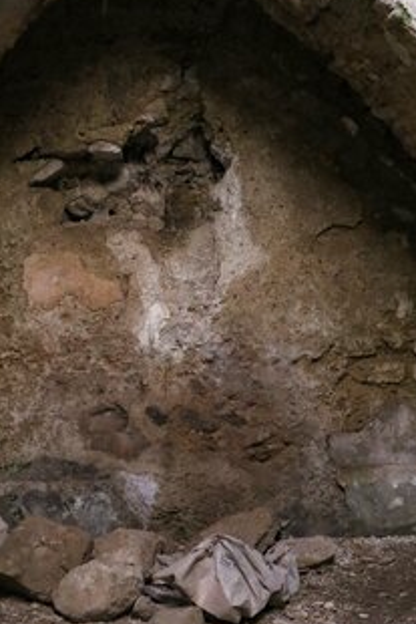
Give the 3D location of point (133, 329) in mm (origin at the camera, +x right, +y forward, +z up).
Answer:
(-277, 3304, -63)

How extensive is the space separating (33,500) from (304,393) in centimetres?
107

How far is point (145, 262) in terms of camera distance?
3314 mm

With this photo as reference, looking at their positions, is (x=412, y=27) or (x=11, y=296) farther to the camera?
(x=11, y=296)

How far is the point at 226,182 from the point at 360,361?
0.83 metres

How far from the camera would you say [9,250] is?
10.7 feet

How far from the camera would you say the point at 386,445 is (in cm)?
334

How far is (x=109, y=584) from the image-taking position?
9.25 ft

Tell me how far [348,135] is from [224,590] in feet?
5.43

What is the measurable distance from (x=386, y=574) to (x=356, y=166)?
57.4 inches

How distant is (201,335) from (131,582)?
928mm

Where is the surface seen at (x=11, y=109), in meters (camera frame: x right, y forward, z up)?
(-0.72, 3.22, 0.74)

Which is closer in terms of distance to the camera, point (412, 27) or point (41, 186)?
point (412, 27)

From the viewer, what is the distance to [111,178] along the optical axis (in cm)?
334

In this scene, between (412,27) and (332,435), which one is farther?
(332,435)

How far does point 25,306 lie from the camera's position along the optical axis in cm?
326

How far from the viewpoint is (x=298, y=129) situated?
10.8 ft

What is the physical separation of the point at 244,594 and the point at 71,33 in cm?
203

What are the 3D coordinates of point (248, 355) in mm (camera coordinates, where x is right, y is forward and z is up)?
(148, 3303, -160)

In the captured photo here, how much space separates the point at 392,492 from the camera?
3325mm

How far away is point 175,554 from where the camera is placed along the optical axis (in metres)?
3.12
